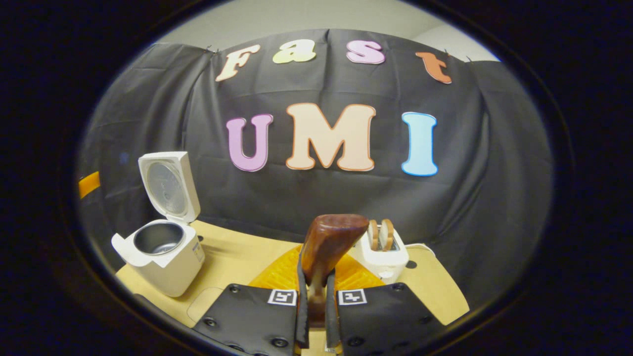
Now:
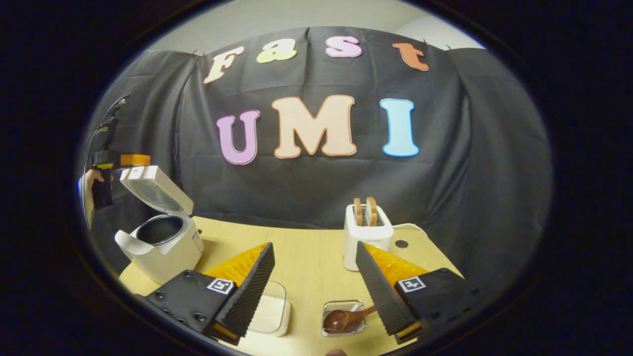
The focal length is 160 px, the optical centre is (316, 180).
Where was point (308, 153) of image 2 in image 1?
[323, 165]
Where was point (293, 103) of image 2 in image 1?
[309, 110]
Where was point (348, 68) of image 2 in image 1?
[370, 76]
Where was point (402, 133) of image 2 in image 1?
[422, 151]
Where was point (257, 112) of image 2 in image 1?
[270, 117]
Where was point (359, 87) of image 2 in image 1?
[381, 97]
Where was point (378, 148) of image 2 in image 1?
[397, 165]
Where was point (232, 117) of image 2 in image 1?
[243, 120]
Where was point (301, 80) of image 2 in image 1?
[320, 86]
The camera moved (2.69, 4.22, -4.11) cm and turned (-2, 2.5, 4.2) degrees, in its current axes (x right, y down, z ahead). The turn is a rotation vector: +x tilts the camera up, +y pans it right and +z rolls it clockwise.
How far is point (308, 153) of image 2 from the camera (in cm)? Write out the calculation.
Same point in image 1: (323, 165)
Lens distortion: small
Corrected for the turn = (323, 165) rotated by (2, -2.5, -4.2) degrees = (315, 159)
Parallax in x = 315 − 308 = 7 px, too small to triangulate
Estimated depth ≈ 68.3 cm
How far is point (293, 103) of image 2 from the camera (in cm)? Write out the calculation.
Same point in image 1: (309, 110)
Lens distortion: too large to triangulate
Estimated depth ≈ 62.9 cm
